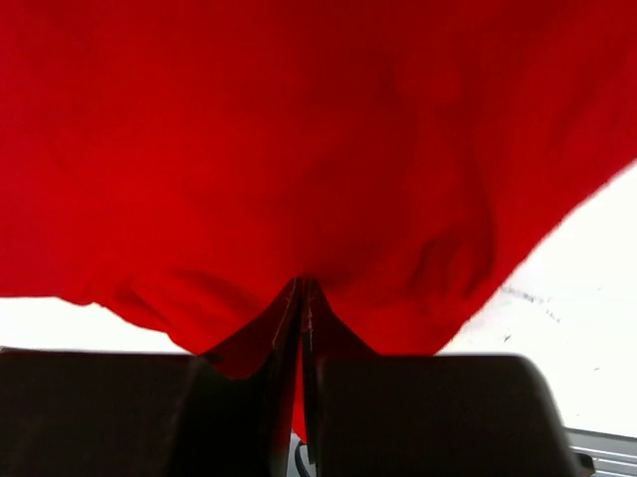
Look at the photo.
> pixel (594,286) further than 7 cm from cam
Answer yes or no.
yes
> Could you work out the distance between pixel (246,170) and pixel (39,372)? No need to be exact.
11 cm
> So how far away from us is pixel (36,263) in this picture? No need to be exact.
21 cm
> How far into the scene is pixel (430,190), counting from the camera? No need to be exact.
12 cm
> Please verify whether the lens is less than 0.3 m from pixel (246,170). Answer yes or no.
yes
